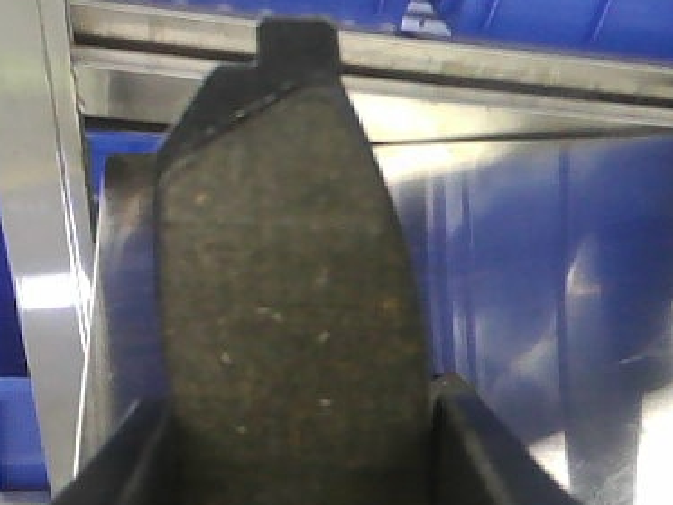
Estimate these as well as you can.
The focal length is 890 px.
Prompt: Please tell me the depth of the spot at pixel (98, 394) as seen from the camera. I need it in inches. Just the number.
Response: 17.7

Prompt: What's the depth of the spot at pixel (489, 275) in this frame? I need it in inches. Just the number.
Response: 21.8

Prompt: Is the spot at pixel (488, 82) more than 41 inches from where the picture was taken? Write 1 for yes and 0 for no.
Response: 0

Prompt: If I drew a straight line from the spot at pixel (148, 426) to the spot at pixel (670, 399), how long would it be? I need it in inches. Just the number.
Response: 16.6

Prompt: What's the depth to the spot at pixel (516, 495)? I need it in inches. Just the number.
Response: 3.6

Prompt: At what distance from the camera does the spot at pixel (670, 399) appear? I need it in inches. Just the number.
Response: 18.6

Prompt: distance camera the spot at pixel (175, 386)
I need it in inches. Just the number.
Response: 4.2

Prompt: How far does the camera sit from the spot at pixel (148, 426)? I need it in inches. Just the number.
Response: 4.1

